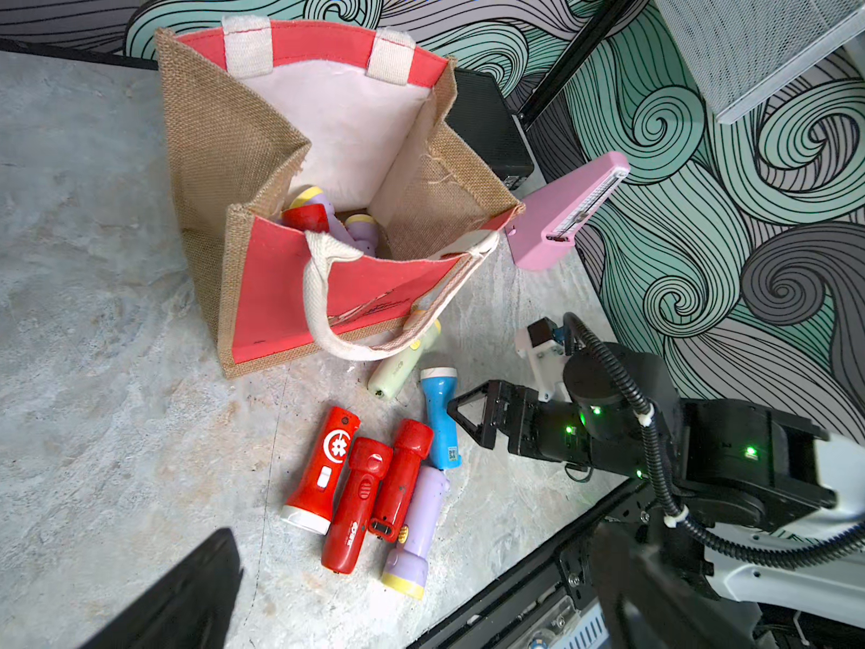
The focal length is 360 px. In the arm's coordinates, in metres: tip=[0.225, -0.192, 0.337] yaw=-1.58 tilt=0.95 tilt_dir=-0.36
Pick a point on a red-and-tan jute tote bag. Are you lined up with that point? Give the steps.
Red-and-tan jute tote bag: at (273, 292)
Going straight down, the gripper lands at: (276, 506)
Gap right in the picture ≈ -0.037 m
Gap up in the picture ≈ 0.144 m
Picture right, in the arm's axes = (cos(yaw), sin(yaw)) = (cos(-1.58), sin(-1.58)) = (-0.009, -1.000)
Picture up, in the arm's axes = (-sin(yaw), cos(yaw)) = (1.000, -0.009)
Move = gap right · picture right + gap up · picture up = -0.037 · (-0.009, -1.000) + 0.144 · (1.000, -0.009) = (0.144, 0.036) m
New position = tip + move = (0.225, -0.192) + (0.144, 0.036) = (0.369, -0.156) m
Length of the move = √(0.144² + 0.036²) = 0.148 m
Lined up (within 0.02 m)? 0.148 ≥ 0.02, so no
